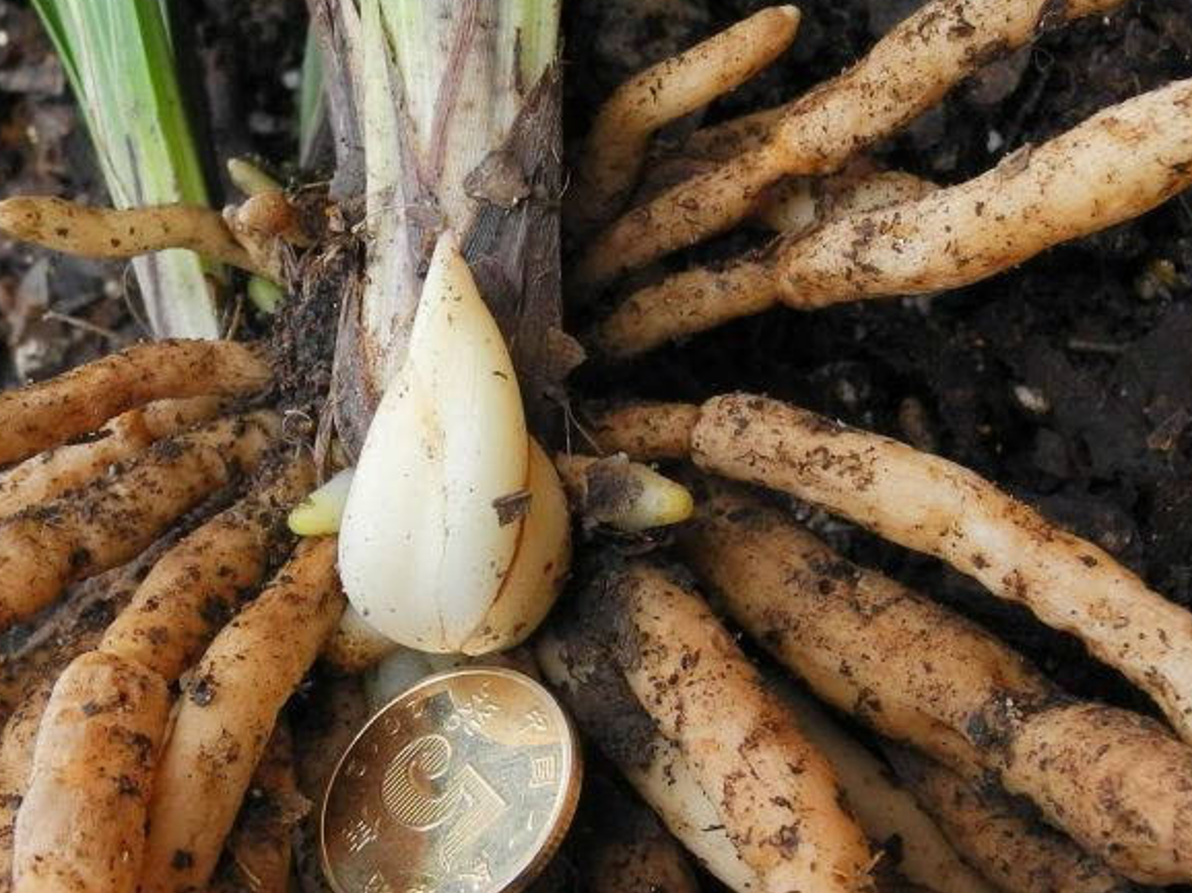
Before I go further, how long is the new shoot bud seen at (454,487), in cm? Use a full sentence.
At its longest, the new shoot bud seen at (454,487) measures roughly 2.8cm.
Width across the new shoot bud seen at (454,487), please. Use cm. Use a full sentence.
A grasp on the new shoot bud seen at (454,487) requires a jaw opening of about 1.4cm.
